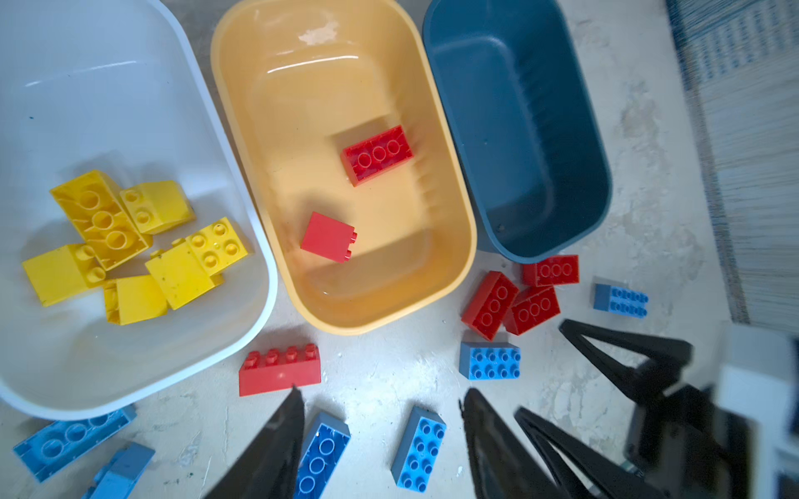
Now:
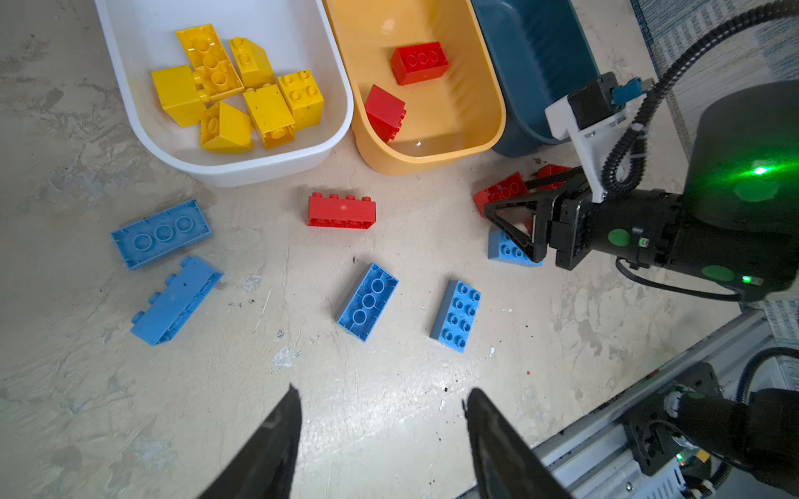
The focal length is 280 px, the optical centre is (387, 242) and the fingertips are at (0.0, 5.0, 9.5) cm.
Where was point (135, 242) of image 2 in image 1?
[43, 451]
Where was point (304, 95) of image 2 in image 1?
[221, 255]
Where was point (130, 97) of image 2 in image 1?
out of view
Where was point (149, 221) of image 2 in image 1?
[56, 425]
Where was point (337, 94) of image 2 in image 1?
[258, 259]
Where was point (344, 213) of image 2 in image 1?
[282, 381]
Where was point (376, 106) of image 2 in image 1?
[317, 240]
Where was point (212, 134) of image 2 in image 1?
[116, 312]
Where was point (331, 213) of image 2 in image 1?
[267, 383]
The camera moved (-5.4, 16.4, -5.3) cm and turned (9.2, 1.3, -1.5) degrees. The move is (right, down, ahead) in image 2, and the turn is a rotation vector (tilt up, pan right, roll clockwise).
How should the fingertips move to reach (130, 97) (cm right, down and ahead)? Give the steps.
In image 1: out of view, so can't triangulate
Estimated depth ≈ 19.2 cm
Right of the camera ≈ -17.7 cm
Down from the camera ≈ -9.4 cm
Offset = (right, down, depth) − fingertips = (-17.7, -9.4, 19.2) − (0.0, 5.0, 9.5) = (-17.7, -14.4, 9.7) cm
Is that point where the fingertips would close? no
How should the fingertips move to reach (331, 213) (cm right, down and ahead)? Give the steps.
In image 1: (267, 383)
Lens distortion: small
With the camera's turn undone = (267, 383) rotated by (-9.2, -1.3, 1.5) degrees = (242, 443)
Disparity in y = 443 − 213 = 230 px
Pixels from centre = 443 − 242 = 201 px
Depth = (focal length × move down − pixels from centre × move ahead) ÷ disparity = (280 × 16.4 − 201 × (-5.3)) ÷ 230 = (4592 − (-1065.3)) ÷ 230 = 5657.3 ÷ 230 = 24.6 cm
Right of the camera = (x − centre x) × depth ÷ focal length = (331 − 387) × 24.6 ÷ 280 = -4.9 cm
Down from the camera = (y − centre y) × depth ÷ focal length = (213 − 242) × 24.6 ÷ 280 = -2.5 cm
Offset = (right, down, depth) − fingertips = (-4.9, -2.5, 24.6) − (0.0, 5.0, 9.5) = (-4.9, -7.5, 15.1) cm
Is that point where the fingertips would close? no
